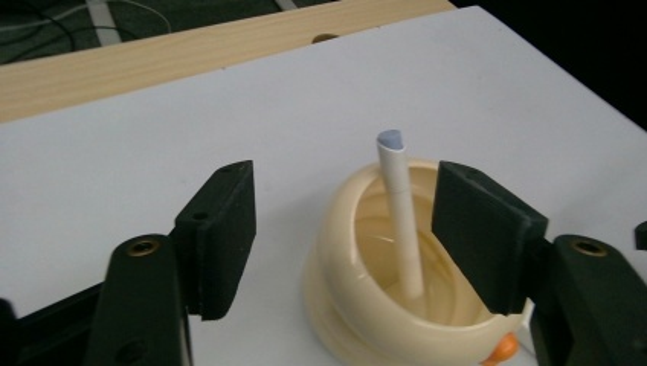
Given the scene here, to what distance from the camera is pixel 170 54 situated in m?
0.360

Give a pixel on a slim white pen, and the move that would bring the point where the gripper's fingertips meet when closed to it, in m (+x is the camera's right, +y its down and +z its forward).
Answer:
(400,218), offset (0.028, 0.016, 0.052)

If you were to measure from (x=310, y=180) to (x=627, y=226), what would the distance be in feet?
0.965

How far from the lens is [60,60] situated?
33.0 cm

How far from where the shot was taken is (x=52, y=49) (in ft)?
3.687

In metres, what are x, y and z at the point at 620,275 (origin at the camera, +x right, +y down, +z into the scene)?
(0.057, 0.018, 0.063)

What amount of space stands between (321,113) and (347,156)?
5.4 centimetres

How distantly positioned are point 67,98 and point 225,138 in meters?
0.159

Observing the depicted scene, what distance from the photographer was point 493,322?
134 millimetres

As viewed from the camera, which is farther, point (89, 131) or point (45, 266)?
point (89, 131)

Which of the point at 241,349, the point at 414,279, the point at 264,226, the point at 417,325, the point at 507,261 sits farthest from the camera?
the point at 264,226

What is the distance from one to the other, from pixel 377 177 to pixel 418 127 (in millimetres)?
183

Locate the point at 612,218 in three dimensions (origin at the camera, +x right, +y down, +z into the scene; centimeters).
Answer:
(26.7, 3.3, 30.4)

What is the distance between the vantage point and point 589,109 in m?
0.389

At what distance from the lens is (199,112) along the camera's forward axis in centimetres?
29.6

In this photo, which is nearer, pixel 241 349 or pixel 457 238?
pixel 457 238

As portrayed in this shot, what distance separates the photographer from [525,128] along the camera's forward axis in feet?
1.153

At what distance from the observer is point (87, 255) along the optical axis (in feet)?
0.713
